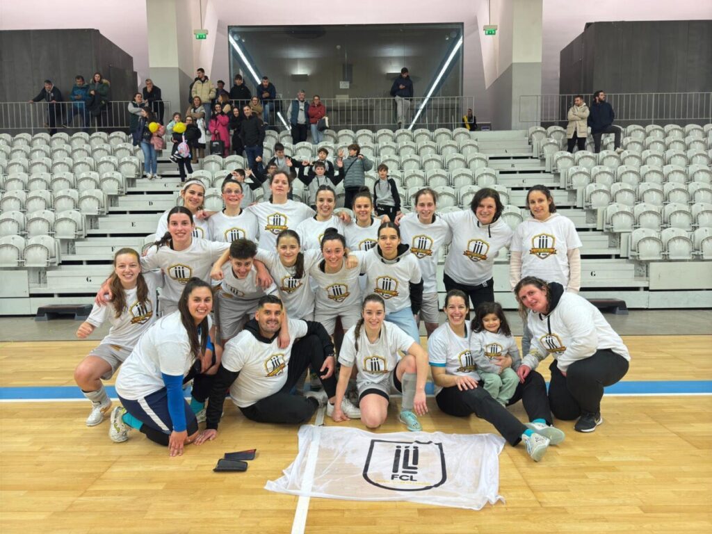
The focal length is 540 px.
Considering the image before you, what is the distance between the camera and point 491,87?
47.6 ft

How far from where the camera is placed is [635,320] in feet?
21.3

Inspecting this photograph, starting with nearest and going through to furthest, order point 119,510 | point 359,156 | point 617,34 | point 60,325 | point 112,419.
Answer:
point 119,510 → point 112,419 → point 60,325 → point 359,156 → point 617,34

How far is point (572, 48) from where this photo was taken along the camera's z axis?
14.5 m

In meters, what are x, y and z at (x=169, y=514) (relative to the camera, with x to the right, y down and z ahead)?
(-0.84, 1.12, 2.44)

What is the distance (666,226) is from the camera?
803 cm

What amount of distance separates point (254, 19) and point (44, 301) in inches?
421

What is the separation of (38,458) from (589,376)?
3232mm

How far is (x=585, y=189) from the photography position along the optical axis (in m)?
8.87

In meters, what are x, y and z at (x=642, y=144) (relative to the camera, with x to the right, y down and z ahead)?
(5.81, -2.49, 11.00)

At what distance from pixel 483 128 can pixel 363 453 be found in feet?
44.1

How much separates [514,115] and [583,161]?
3239 mm

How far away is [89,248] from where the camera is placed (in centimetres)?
808

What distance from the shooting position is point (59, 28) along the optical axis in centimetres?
1397

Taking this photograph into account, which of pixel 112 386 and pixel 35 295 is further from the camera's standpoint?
pixel 35 295

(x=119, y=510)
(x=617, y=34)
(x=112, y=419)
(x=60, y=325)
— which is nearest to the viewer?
(x=119, y=510)

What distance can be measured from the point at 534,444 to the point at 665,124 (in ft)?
42.6

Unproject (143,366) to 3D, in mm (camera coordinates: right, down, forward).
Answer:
(-1211, 569, 3086)

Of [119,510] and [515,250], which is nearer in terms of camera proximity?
[119,510]

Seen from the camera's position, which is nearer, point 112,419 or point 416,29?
point 112,419

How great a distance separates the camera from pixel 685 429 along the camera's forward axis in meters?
3.37

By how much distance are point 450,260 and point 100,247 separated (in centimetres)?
596

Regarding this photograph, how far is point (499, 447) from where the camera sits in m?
3.08
